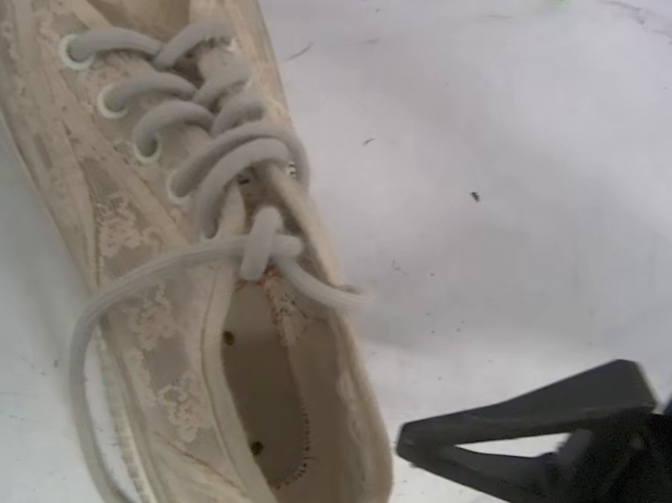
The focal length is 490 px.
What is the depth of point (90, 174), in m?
0.138
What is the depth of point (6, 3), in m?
0.135
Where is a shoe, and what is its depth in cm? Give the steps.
Pixel: (171, 200)
Opposite edges: (53, 220), (300, 142)
Size in pixels = √((300 − 53)² + (220 − 142)²) = 259 px
Physical size ≈ 7.6 cm
Depth = focal length × physical size / size in pixels = 490 × 7.6 / 259 = 14.4 cm
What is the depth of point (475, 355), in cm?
28.7
